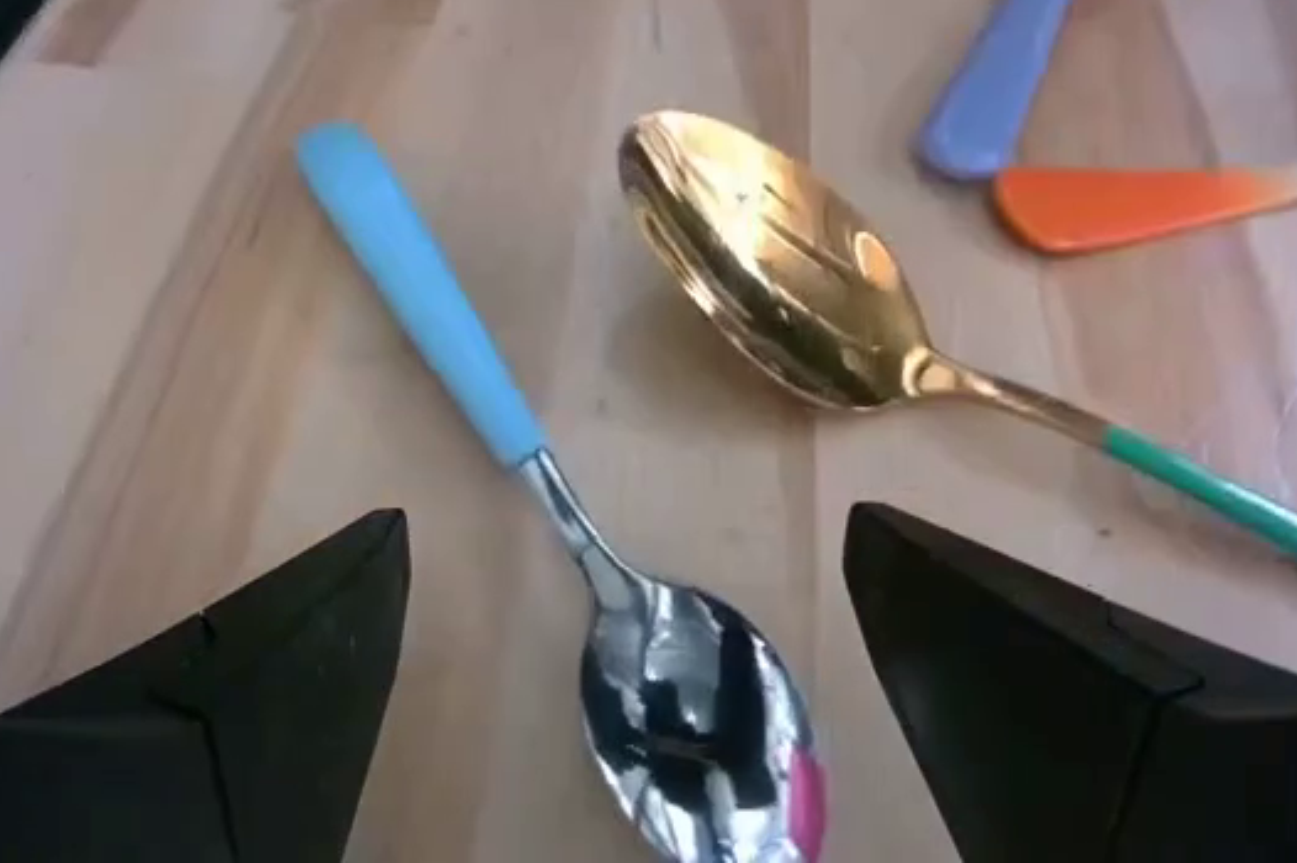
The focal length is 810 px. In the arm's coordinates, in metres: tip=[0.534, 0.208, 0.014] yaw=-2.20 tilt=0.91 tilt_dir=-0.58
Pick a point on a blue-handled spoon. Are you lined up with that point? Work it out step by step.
Blue-handled spoon: at (526, 457)
Spot straight below the gripper: (645, 579)
Error right in the picture ≈ -0.018 m
Error up in the picture ≈ 0.020 m
Picture right, in the arm's axes = (cos(yaw), sin(yaw)) = (cos(-2.20), sin(-2.20)) = (-0.589, -0.808)
Picture up, in the arm's axes = (-sin(yaw), cos(yaw)) = (0.808, -0.589)
Move = error right * picture right + error up * picture up = -0.018 * (-0.589, -0.808) + 0.020 * (0.808, -0.589) = (0.027, 0.003) m
Goal = tip + move = (0.534, 0.208) + (0.027, 0.003) = (0.561, 0.211) m
Length of the move = sqrt(0.027^2 + 0.003^2) = 0.027 m
Lined up (within 0.02 m)? 0.027 >= 0.02, so no
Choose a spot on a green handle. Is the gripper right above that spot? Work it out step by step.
Green handle: at (1241, 504)
Spot straight below the gripper: (645, 579)
Error right in the picture ≈ 0.094 m
Error up in the picture ≈ 0.012 m
Picture right, in the arm's axes = (cos(yaw), sin(yaw)) = (cos(-2.20), sin(-2.20)) = (-0.589, -0.808)
Picture up, in the arm's axes = (-sin(yaw), cos(yaw)) = (0.808, -0.589)
Move = error right * picture right + error up * picture up = 0.094 * (-0.589, -0.808) + 0.012 * (0.808, -0.589) = (-0.046, -0.083) m
Goal = tip + move = (0.534, 0.208) + (-0.046, -0.083) = (0.488, 0.125) m
Length of the move = sqrt((-0.046)^2 + (-0.083)^2) = 0.095 m
Lined up (within 0.02 m)? 0.095 >= 0.02, so no
